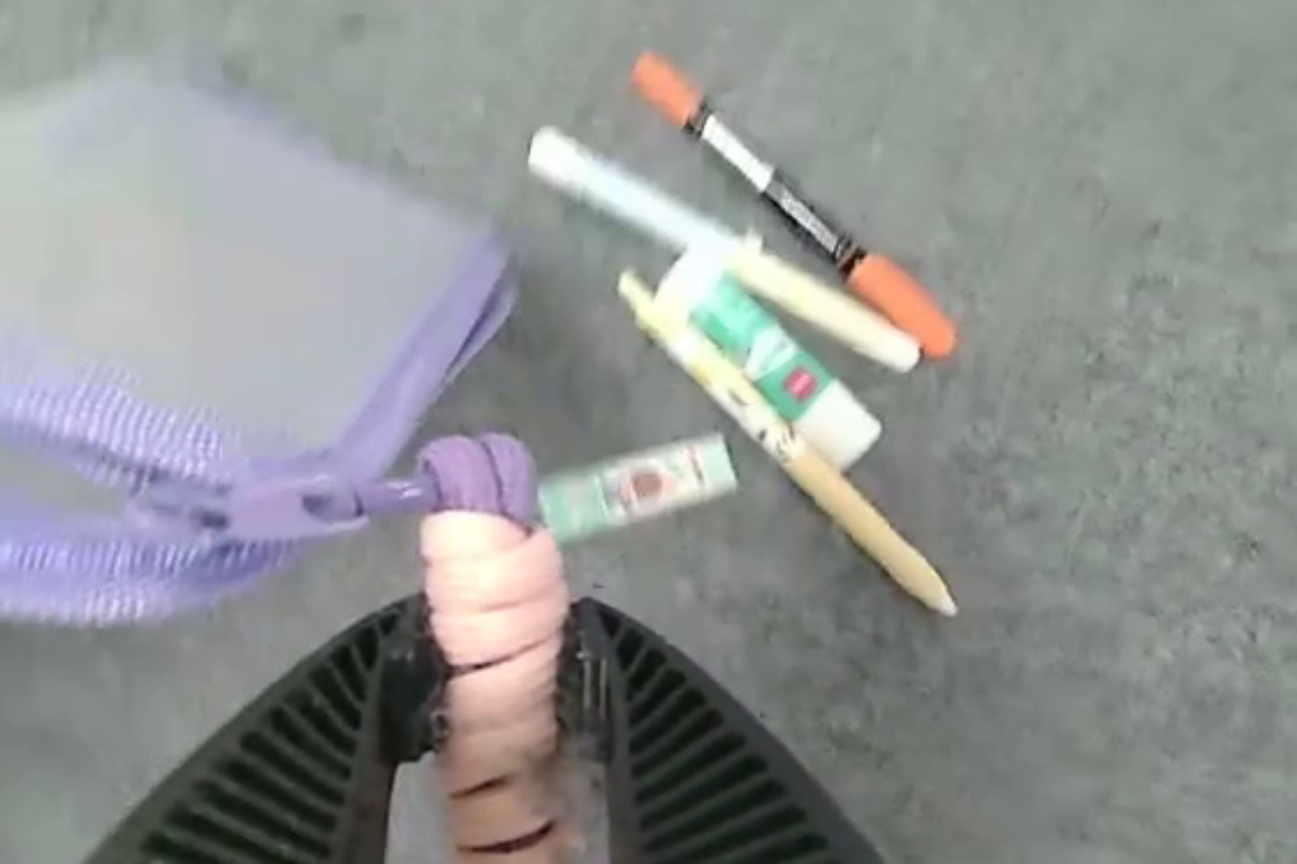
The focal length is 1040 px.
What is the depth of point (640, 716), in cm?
11.2
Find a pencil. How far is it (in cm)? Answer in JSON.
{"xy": [698, 355], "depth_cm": 32.3}
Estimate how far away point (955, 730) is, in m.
0.309
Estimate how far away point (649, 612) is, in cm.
30.5
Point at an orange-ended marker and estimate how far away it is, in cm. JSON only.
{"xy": [872, 274], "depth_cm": 33.3}
